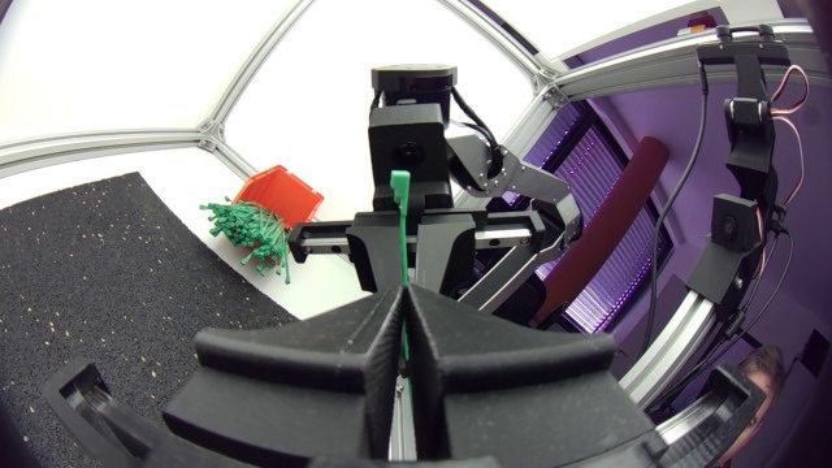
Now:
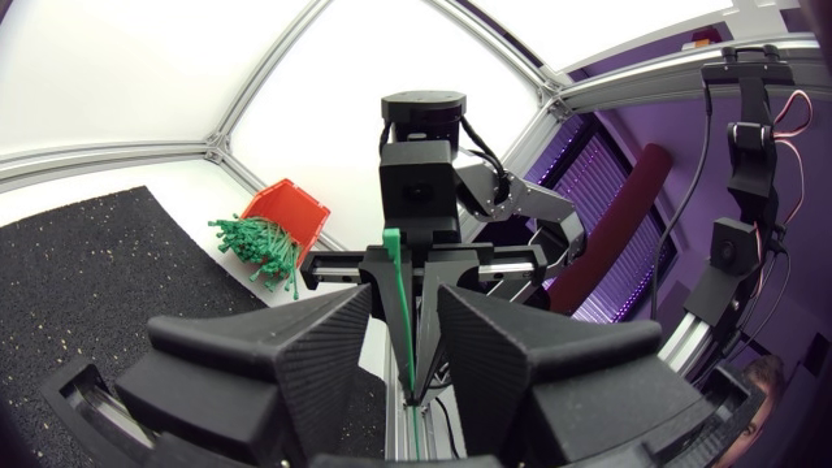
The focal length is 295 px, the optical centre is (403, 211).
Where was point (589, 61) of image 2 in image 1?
[584, 48]
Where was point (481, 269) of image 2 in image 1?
[477, 235]
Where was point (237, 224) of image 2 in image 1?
[229, 207]
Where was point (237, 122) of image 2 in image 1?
[230, 110]
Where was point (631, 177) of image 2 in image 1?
[627, 169]
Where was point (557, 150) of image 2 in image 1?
[552, 141]
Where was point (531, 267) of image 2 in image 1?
[528, 233]
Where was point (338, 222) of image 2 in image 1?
[332, 210]
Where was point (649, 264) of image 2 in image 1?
[645, 257]
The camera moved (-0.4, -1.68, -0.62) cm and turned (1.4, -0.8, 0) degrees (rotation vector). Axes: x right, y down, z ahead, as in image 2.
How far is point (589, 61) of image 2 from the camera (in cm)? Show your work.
In image 1: (584, 48)
Lens distortion: too large to triangulate
Depth by eye ≈ 52.2 cm
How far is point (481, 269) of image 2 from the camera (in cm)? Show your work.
In image 1: (477, 235)
Lens distortion: small
Corrected for the turn = (477, 235) rotated by (-1.4, 0.8, 0) degrees = (482, 242)
Disparity in y = 242 - 269 = -27 px
Pixels from centre = 242 - 211 = 31 px
Depth = (focal length · move down - pixels from centre · move ahead) / disparity = (295 · (-1.68) - 31 · (-0.62)) / (-27) = (-495.6 - (-19.22)) / (-27) = -476.38 / (-27) = 17.6 cm
